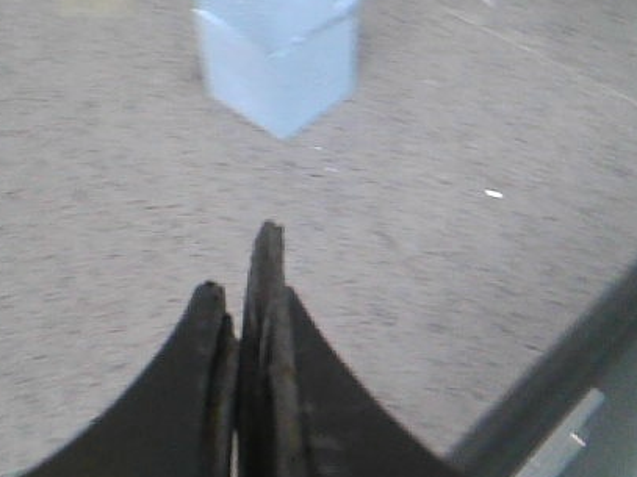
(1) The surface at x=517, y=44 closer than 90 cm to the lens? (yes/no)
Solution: Yes
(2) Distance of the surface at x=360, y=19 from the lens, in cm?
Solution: 48.2 cm
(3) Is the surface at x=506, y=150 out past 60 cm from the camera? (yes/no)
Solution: No
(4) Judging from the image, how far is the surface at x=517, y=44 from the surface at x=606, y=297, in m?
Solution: 0.178 m
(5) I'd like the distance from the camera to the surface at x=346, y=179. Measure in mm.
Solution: 391 mm
